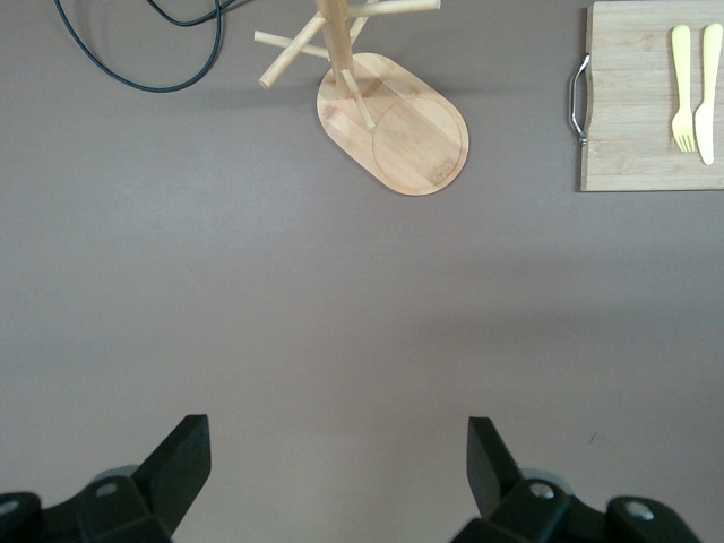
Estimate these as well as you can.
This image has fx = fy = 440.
**Question:** Check whether the distance from the camera to pixel 568,238 exceeds 90 cm.
**Answer:** No.

**Question:** Please estimate how far pixel 660,110 lies from pixel 258,431. Tell me briefly.
**Answer:** Around 70.9 cm, point to point.

**Question:** Is it more than 100 cm from the camera to pixel 71,335?
**Answer:** No.

**Question:** how far is it pixel 71,335 to pixel 76,204
Tell me briefly.
**Answer:** Estimated: 18.9 cm.

